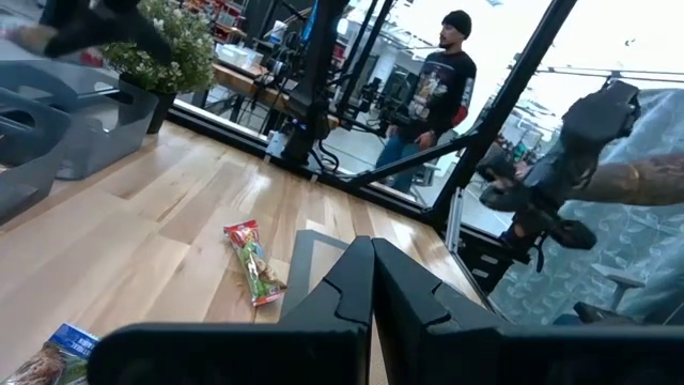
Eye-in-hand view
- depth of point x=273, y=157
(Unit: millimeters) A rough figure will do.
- ~726 mm.
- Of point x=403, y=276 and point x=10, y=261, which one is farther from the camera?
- Point x=10, y=261.
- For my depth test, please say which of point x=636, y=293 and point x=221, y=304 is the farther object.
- Point x=636, y=293.
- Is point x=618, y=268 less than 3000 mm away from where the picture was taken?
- Yes.
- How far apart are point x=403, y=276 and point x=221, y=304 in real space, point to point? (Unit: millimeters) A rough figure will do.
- ~296 mm.
